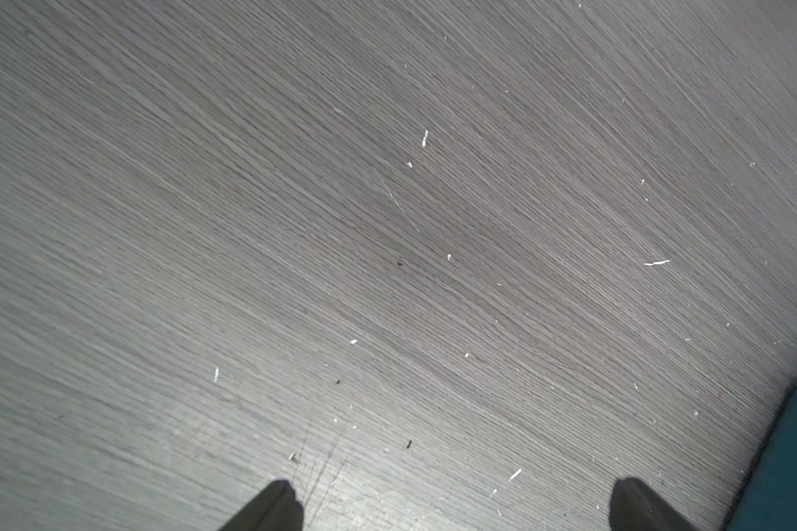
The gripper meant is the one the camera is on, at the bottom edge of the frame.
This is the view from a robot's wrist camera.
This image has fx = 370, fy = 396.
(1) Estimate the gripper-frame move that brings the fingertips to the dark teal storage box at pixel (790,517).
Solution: 0.233 metres right, 0.150 metres down and 0.095 metres forward
